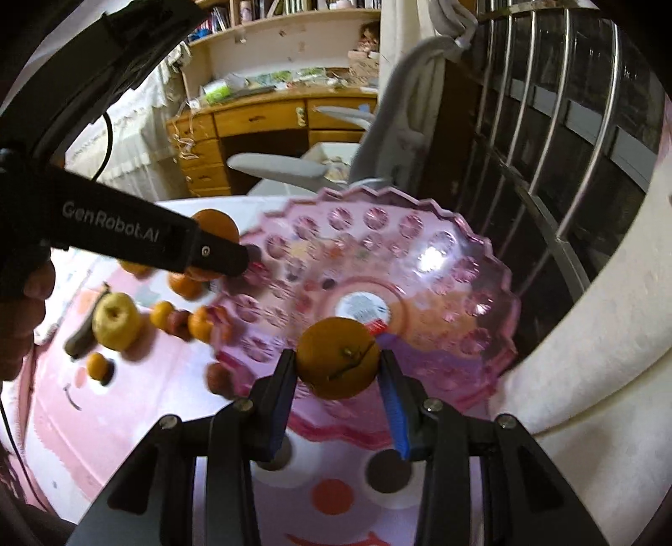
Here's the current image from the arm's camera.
(1) Suppose a sheet of paper hides the photo's right half. Would most of the yellow apple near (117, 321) be hidden?
Solution: no
(2) Scanning this image left to right, as in English, would you reach the yellow apple before or after the centre?
Solution: before
